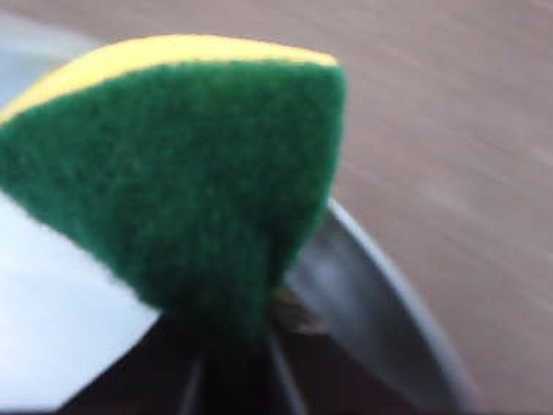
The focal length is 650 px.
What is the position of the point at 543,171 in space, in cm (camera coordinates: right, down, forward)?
(16.9, -2.4, 42.9)

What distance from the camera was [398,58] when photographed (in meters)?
0.453

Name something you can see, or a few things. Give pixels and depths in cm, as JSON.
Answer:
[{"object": "cloth", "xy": [187, 184], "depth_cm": 9.2}]

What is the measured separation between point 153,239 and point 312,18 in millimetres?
390

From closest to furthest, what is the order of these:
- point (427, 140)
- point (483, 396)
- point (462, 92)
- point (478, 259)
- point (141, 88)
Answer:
point (141, 88), point (483, 396), point (478, 259), point (427, 140), point (462, 92)

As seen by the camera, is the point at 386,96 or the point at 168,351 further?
the point at 386,96

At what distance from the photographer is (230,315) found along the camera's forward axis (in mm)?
101

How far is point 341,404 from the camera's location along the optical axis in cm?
8.4

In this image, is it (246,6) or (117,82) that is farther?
(246,6)

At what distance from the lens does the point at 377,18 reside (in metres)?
0.470

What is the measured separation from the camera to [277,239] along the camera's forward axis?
0.333 feet

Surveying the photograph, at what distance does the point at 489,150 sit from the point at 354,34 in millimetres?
120

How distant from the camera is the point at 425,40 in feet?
1.536

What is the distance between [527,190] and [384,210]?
0.320 ft

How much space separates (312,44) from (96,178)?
1.224 feet

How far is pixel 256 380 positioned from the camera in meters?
0.105

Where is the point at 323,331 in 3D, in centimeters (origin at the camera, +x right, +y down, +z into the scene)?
(0.8, 2.0, 10.9)

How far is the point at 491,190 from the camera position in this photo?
413mm
